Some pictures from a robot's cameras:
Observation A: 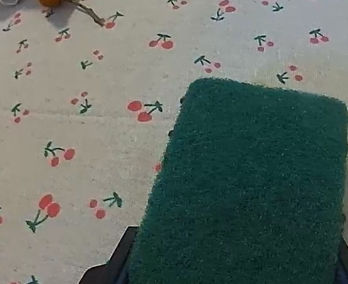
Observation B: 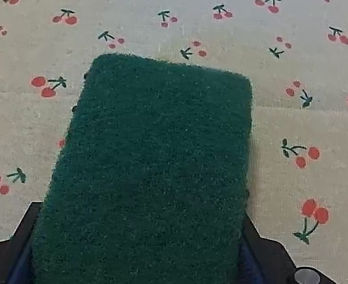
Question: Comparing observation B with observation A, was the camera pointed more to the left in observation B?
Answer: No

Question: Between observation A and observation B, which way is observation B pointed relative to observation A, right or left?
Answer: Right

